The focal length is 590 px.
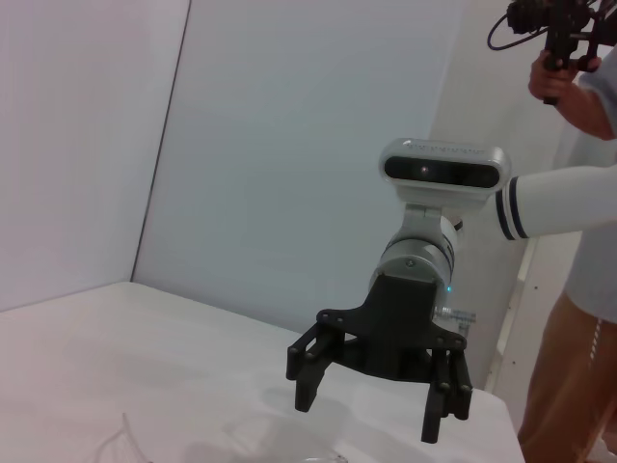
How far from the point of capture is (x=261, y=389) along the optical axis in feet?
2.071

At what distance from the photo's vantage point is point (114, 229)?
84.9cm

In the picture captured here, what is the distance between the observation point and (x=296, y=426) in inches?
22.14

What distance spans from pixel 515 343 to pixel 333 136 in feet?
4.069

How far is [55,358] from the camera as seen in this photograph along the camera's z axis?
0.584 meters

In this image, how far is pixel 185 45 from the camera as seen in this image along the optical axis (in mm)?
911

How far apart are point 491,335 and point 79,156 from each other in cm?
143.7

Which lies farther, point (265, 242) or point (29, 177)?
point (265, 242)

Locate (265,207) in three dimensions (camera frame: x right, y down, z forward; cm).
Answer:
(-5.6, -4.0, 90.0)

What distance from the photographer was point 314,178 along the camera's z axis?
883 mm

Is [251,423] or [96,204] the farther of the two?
[96,204]

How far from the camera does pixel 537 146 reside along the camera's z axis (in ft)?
5.869

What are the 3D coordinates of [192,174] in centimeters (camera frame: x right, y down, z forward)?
(-17.1, -9.4, 92.0)

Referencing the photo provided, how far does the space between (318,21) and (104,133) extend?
0.349 meters

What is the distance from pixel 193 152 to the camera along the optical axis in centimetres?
91.8

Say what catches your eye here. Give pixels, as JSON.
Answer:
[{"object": "person", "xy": [600, 275]}, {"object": "glasses", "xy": [133, 440]}]

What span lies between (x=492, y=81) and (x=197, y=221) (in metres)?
1.230

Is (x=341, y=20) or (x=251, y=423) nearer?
(x=251, y=423)
